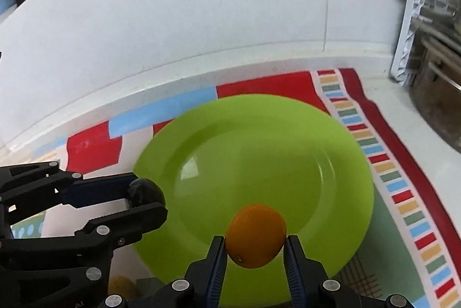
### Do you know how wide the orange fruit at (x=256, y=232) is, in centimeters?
about 2.8 centimeters

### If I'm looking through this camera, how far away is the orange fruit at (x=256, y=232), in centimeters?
about 10.5 centimeters

